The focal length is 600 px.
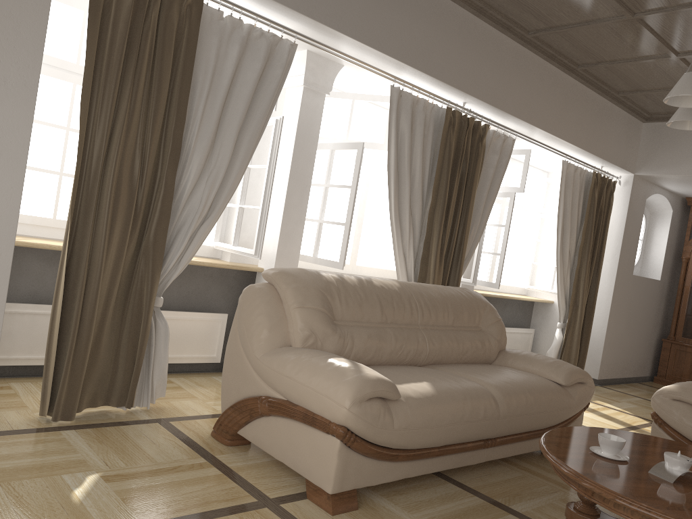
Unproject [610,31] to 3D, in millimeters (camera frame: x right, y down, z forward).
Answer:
(1922, -1657, 4353)

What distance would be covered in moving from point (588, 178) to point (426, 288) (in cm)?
329

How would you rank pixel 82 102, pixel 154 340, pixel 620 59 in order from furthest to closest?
pixel 620 59 > pixel 154 340 > pixel 82 102

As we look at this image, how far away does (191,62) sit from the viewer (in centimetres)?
310

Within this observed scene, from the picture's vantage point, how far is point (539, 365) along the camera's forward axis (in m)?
3.68

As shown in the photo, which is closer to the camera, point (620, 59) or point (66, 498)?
point (66, 498)

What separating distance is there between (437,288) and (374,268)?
167 centimetres

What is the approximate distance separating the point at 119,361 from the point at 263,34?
6.48 feet

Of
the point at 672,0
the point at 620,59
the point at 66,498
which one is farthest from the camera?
the point at 620,59

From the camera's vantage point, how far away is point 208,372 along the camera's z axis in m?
4.27

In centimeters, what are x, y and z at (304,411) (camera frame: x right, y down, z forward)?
(-17, 63, 250)

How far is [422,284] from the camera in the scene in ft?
12.3

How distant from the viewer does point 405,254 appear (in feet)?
14.7

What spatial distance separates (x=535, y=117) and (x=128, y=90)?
11.3 feet

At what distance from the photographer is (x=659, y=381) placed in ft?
23.9

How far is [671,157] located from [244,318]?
17.0ft

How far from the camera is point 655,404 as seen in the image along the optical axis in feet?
12.0

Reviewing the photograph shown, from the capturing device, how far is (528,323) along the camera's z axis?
7.10 meters

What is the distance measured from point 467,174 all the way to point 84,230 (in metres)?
2.96

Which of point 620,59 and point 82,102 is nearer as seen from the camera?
point 82,102

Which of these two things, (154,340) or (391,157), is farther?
(391,157)

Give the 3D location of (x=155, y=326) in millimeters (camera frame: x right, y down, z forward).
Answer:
(-1034, 362, 3259)

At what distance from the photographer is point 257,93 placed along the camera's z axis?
11.5 feet
